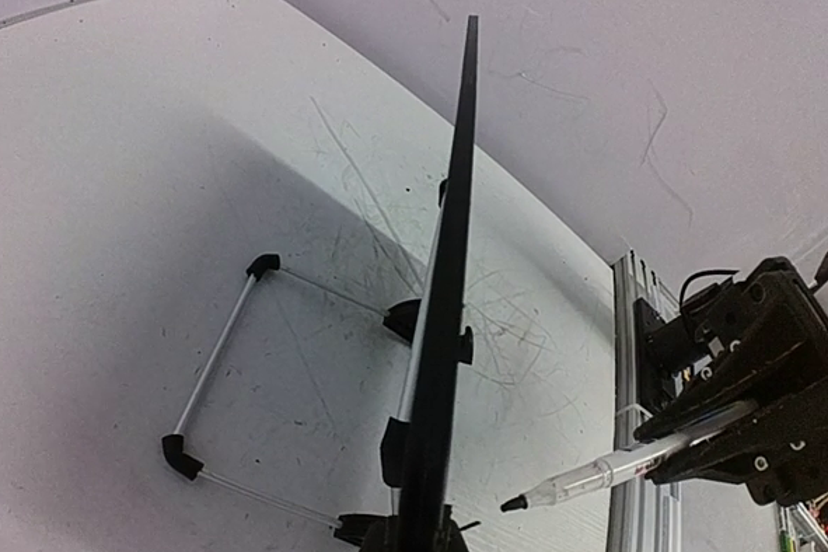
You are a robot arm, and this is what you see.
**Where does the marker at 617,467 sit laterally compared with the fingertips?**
Right 59 millimetres

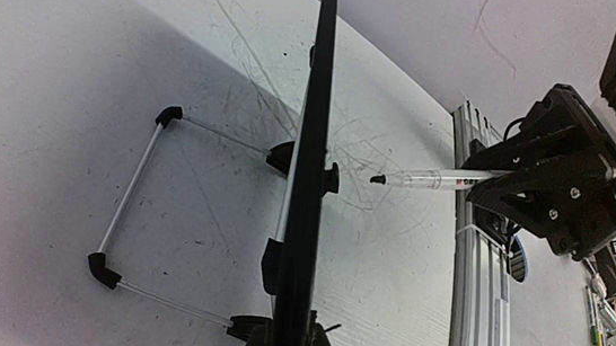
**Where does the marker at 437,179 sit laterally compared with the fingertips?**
Right 71 millimetres

